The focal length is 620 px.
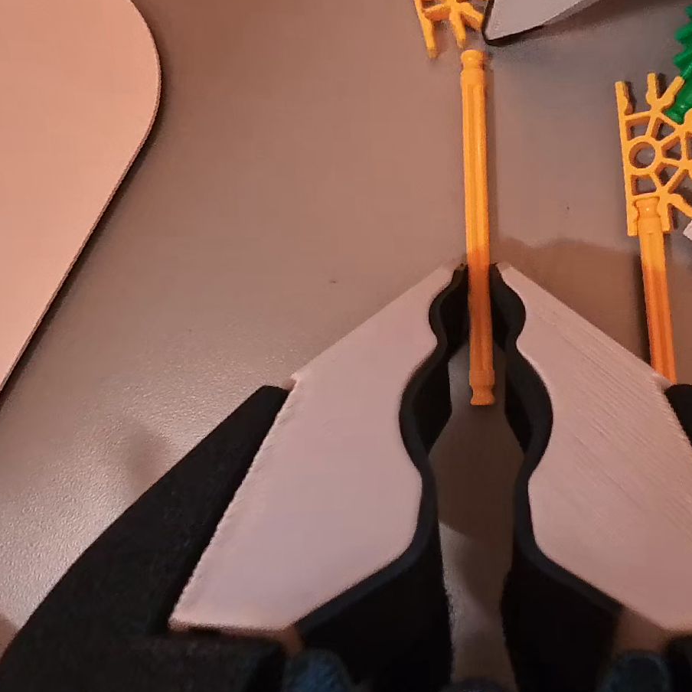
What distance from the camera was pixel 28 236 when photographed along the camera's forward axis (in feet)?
0.57

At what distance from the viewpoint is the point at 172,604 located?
0.07 m

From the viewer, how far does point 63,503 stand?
176mm

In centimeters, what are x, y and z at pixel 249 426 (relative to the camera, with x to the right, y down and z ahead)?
(-1.2, 1.1, 9.3)

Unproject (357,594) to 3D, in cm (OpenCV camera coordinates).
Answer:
(0.2, 2.6, 6.8)

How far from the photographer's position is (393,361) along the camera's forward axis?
10.1 centimetres

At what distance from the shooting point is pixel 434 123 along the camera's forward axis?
15.3cm

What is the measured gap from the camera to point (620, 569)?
0.208 feet

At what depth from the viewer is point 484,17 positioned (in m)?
0.15

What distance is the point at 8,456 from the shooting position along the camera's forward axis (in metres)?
0.18

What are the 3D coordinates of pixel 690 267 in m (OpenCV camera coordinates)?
(0.086, -0.020, 0.138)

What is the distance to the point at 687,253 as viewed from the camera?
0.14 m
